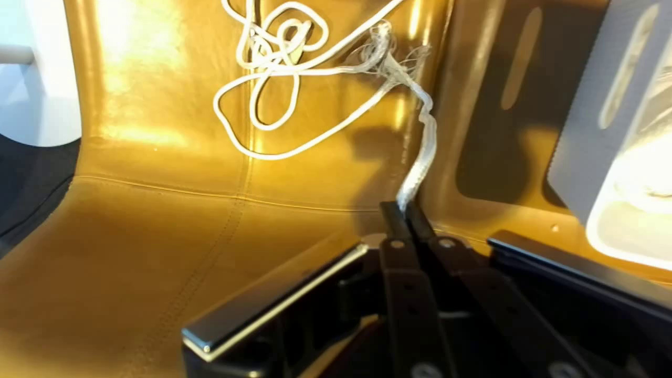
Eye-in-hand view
Give a pixel on a tan chair, and its distance along the optical axis in centimeters. -> (174,115), 47.5 centimeters
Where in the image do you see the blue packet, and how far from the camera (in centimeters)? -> no blue packet visible
How far are the point at (148,129) and the point at (120,39) from each other in centimeters? -> 10.7 centimeters
